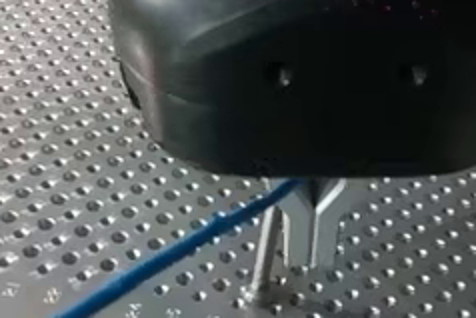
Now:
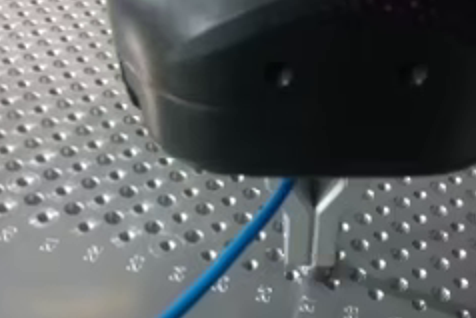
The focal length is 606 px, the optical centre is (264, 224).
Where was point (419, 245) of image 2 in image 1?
[351, 266]
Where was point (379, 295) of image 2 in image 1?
[316, 317]
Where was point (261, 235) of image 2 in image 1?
[208, 266]
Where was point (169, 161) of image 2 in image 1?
[120, 196]
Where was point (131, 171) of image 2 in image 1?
[84, 209]
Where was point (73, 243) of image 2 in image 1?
[33, 286]
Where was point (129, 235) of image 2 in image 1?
[85, 274]
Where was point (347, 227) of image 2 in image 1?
[287, 252]
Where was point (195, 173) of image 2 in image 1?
[146, 206]
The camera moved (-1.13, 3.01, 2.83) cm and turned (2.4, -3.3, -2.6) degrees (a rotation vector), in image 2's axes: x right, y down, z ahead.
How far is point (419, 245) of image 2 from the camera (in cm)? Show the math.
Same point in image 1: (351, 266)
Lens distortion: small
Without the rotation = (351, 266) rotated by (-2.4, 3.3, 2.6) degrees = (385, 297)
Disparity in y = 297 - 245 = 52 px
Pixels from centre = 297 - 224 = 73 px
Depth = (focal length * move down - pixels from centre * move ahead) / disparity = (606 * 3.01 - 73 * 2.83) / 52 = (1824.06 - 206.59) / 52 = 1617.47 / 52 = 31.1 cm
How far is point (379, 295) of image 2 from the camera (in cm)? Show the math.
Same point in image 1: (316, 317)
Lens distortion: small
Without the rotation = (316, 317) rotated by (-2.4, 3.3, 2.6) degrees = (347, 347)
Disparity in y = 347 - 295 = 52 px
Pixels from centre = 347 - 224 = 123 px
Depth = (focal length * move down - pixels from centre * move ahead) / disparity = (606 * 3.01 - 123 * 2.83) / 52 = (1824.06 - 348.09) / 52 = 1475.97 / 52 = 28.4 cm
